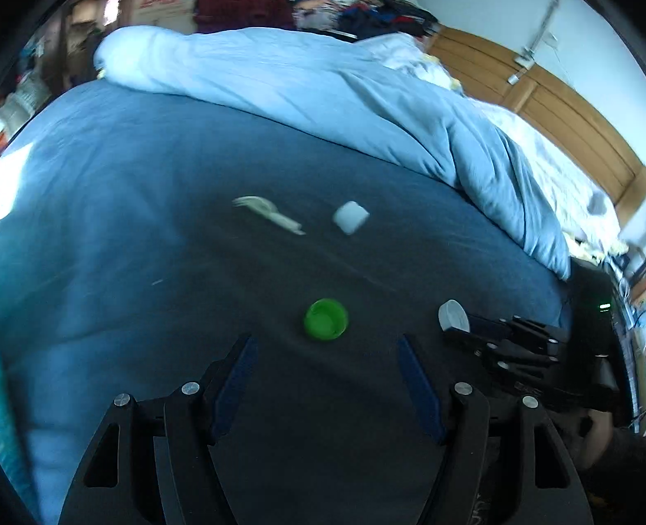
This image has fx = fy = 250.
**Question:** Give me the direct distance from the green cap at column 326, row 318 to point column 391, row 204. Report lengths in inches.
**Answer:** It comes to 6.5 in.

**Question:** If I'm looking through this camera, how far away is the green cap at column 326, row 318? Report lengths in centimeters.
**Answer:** 15.5 cm or so.

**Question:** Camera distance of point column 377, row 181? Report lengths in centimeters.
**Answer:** Roughly 29.0 cm from the viewpoint.

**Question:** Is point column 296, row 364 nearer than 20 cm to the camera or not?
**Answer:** Yes.

